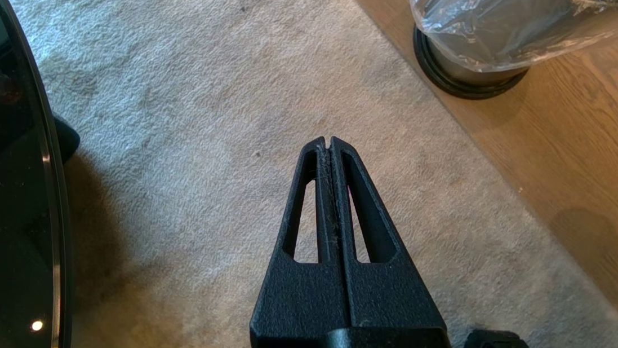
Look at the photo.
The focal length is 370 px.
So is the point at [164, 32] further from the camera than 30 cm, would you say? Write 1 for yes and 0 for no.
1
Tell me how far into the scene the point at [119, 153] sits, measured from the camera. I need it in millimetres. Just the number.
660
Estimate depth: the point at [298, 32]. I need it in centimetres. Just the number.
70.5
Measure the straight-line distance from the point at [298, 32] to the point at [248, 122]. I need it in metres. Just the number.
0.199
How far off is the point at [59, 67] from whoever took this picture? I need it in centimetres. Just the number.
67.1
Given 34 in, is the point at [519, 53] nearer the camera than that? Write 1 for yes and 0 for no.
1
